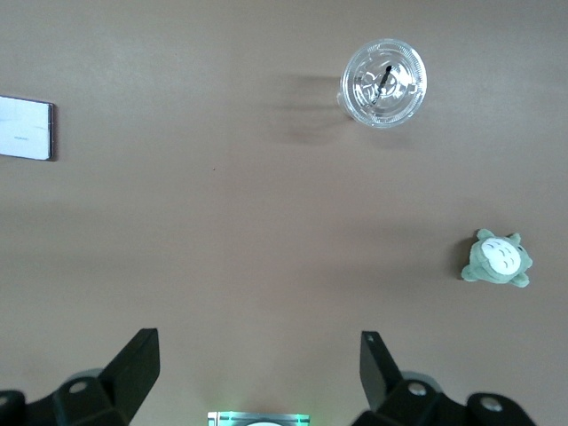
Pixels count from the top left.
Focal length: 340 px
- If I'm looking through this camera, how far away is the phone @ [24, 129] (cm)?
- 50.7 cm.
- Quick one: depth of the point at [364, 115] (cm)?
- 39.9 cm.
- Find which of the point at [336, 35] and the point at [403, 366] lies farther from the camera.
- The point at [403, 366].
- Report the depth value at the point at [17, 246]. I need it in cm.
- 56.5 cm.
- What depth does the camera see the point at [249, 257] at (cm)?
- 58.7 cm.
- Checking: how far is the point at [336, 35] from the phone @ [24, 129] (cm)?
- 48.7 cm.
- At what distance from the camera does the point at [489, 267] appear (cm)?
- 54.0 cm.
- how far the point at [364, 115] from the point at [449, 185]
I need it in cm.
- 26.0 cm.
